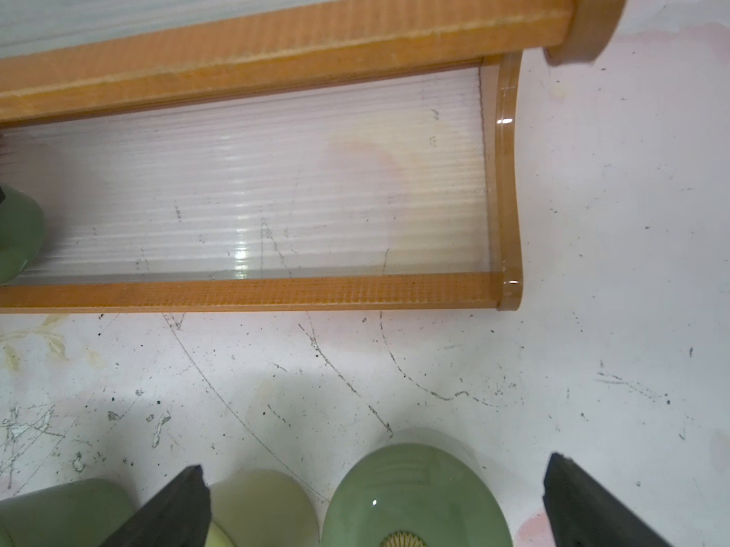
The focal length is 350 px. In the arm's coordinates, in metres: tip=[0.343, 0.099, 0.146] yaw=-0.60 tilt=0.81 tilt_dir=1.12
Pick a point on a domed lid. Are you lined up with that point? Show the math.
Domed lid: at (408, 490)
Spot straight below the gripper: (399, 455)
Gap right in the image ≈ 0.003 m
Gap up in the image ≈ -0.012 m
Image right, in the arm's axes = (cos(yaw), sin(yaw)) = (cos(-0.60), sin(-0.60)) = (0.825, -0.565)
Image up, in the arm's axes = (-sin(yaw), cos(yaw)) = (0.565, 0.825)
Move = gap right · image right + gap up · image up = 0.003 · (0.825, -0.565) + (-0.012) · (0.565, 0.825) = (-0.004, -0.012) m
Goal = tip + move = (0.343, 0.099) + (-0.004, -0.012) = (0.339, 0.087) m
Distance to move = √((-0.004)² + (-0.012)²) = 0.013 m
Lined up (within 0.02 m)? 0.013 < 0.02, so yes
